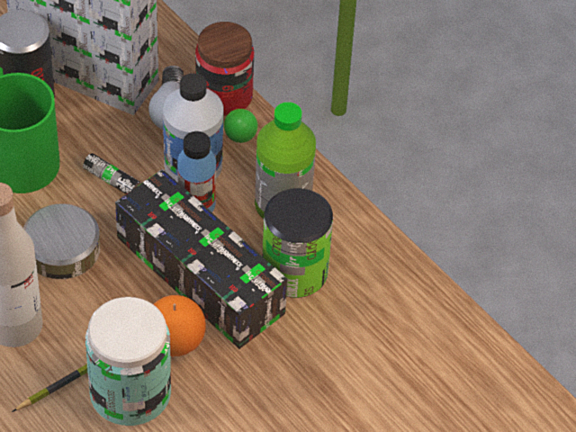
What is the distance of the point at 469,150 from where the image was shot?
3.418m

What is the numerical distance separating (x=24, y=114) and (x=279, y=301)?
38.5cm

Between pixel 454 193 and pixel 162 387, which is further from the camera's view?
pixel 454 193

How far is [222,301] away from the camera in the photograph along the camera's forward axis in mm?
2079

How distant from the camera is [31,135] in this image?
2159mm

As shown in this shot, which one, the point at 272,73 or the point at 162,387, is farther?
the point at 272,73

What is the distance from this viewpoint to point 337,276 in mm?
2181

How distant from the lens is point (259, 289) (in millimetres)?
2084

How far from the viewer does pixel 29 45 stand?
2.209m

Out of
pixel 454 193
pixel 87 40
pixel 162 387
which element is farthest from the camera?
pixel 454 193

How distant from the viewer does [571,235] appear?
3315 millimetres

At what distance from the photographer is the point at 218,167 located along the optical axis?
7.372 feet

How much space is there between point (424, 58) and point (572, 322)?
23.97 inches

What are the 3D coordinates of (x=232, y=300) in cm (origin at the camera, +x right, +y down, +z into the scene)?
(-5.9, 8.9, 207.4)

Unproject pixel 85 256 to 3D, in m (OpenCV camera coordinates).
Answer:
(-0.221, 0.045, 2.148)

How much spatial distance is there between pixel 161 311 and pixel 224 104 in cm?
32.3

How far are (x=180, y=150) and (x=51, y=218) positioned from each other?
0.533ft
